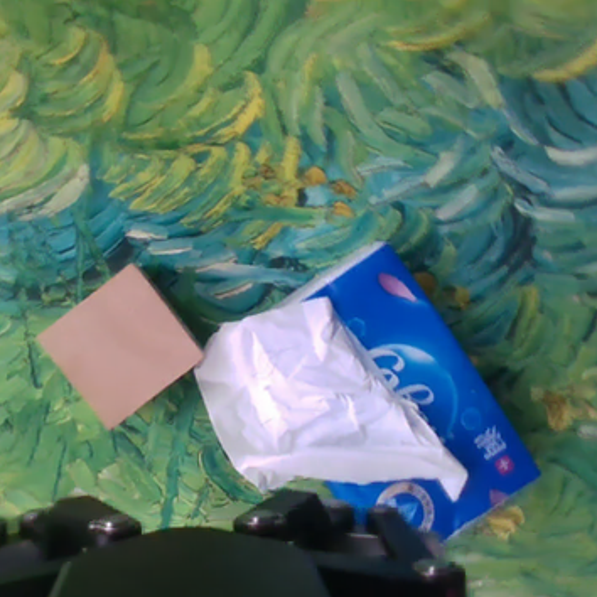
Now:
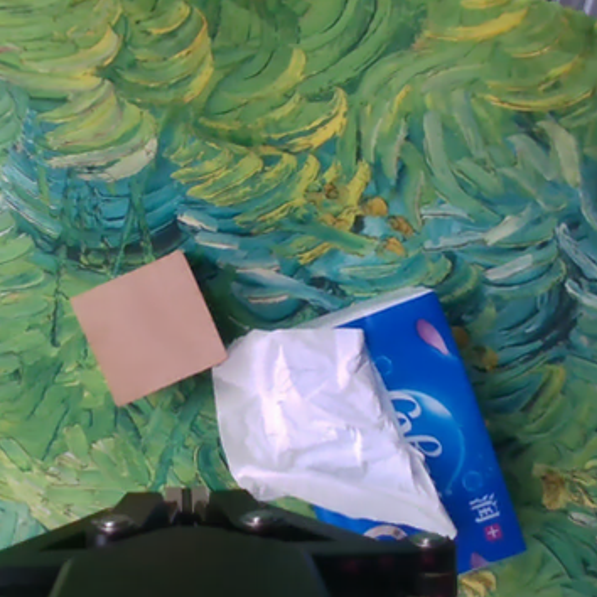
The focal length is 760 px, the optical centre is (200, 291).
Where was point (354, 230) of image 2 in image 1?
[300, 203]
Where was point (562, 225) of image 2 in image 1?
[496, 148]
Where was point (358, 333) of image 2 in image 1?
[324, 301]
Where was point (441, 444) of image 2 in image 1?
[431, 390]
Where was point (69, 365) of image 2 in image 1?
[57, 402]
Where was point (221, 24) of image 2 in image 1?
[119, 39]
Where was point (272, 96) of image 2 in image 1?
[186, 95]
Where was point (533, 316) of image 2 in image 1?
[493, 243]
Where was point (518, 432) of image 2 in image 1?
[508, 361]
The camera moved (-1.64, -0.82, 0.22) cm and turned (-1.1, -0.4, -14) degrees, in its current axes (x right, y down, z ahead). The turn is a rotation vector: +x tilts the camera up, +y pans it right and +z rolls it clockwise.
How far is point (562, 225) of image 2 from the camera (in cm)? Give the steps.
Same point in image 1: (496, 148)
Lens distortion: small
Corrected for the turn = (496, 148) rotated by (1.1, 0.4, 14) degrees = (531, 210)
Parallax in x = 531 − 562 = -31 px
Pixels from centre = 531 − 200 = 331 px
Depth = (focal length × move right − pixels from centre × move ahead) / parallax = (760 × (-1.64) − 331 × 0.22) / (-31) = (-1246.4 − 72.82) / (-31) = -1319.22 / (-31) = 42.6 cm
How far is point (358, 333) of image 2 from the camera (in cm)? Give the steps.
Same point in image 1: (324, 301)
Lens distortion: small
Corrected for the turn = (324, 301) rotated by (1.1, 0.4, 14) degrees = (325, 317)
Parallax in x = 325 − 358 = -33 px
Pixels from centre = 325 − 200 = 125 px
Depth = (focal length × move right − pixels from centre × move ahead) / parallax = (760 × (-1.64) − 125 × 0.22) / (-33) = (-1246.4 − 27.5) / (-33) = -1273.9 / (-33) = 38.6 cm
